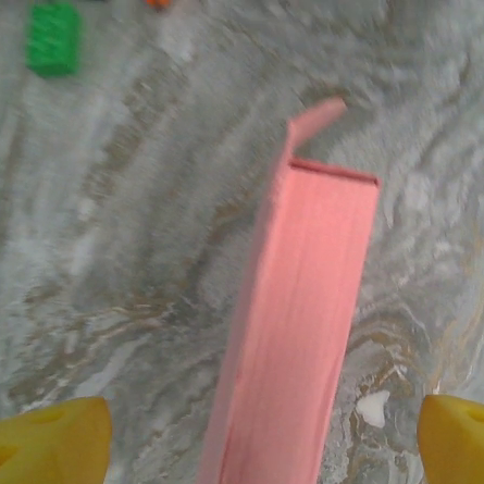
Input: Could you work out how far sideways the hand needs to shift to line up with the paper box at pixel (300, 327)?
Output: I'd say 0.6 inches right.
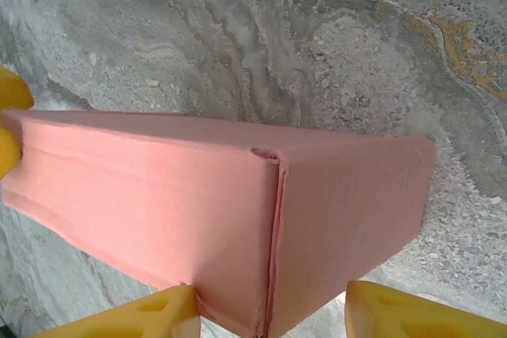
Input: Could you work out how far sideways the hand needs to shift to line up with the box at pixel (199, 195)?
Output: I'd say 0.7 inches left.
